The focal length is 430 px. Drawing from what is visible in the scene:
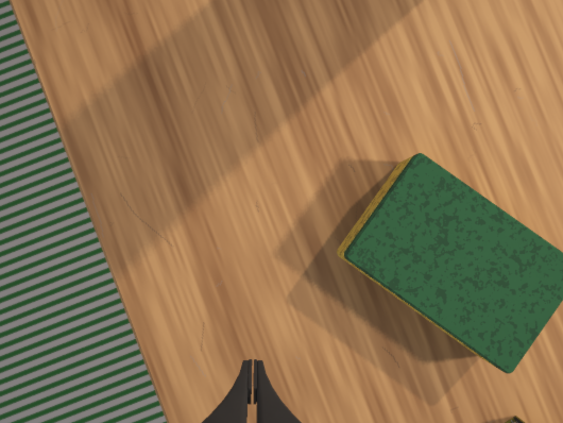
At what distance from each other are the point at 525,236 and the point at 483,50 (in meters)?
0.109

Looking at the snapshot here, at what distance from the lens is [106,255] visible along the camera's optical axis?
239 millimetres

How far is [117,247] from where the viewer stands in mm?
239

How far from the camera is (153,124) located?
0.242 m

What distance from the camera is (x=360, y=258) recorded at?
213 mm

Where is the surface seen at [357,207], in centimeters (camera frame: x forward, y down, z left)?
(24.4, -0.2, -4.3)

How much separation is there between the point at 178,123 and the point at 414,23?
146 mm

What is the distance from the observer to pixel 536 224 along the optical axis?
24.7 cm

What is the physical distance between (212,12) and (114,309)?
2.978 feet

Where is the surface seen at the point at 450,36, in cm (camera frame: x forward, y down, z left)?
(25.0, -10.0, -9.7)

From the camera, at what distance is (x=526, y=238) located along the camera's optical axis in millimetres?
216

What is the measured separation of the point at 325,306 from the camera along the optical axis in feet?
0.793

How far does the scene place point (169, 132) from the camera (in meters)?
0.243

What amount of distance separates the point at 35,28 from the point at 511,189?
287 millimetres
